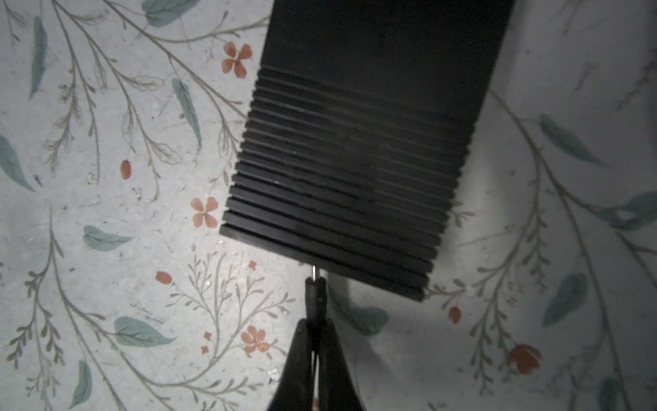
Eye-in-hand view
What depth would a depth sensor at the camera report for the surface at 279,339 (centimeters)?
Around 10.3 cm.
What's the depth to the surface at 568,165 (centimeters)?
Around 8.5 cm.
Guess how far the surface at 253,286 is from the lens. Report lengths in centimeters.
Around 10.3 cm.
Could you estimate how far the surface at 54,280 is from the camera (centimeters)?
Around 11.5 cm.
Give me the depth of the surface at 73,179. Report lengths in centimeters.
Around 11.0 cm.
From this vantage point, how far off is the surface at 69,272 (centimeters)?
Around 11.4 cm.
Estimate the real-world distance between the surface at 568,165 and the surface at 69,272. Report lengths in centimeters.
Around 22.1 cm.
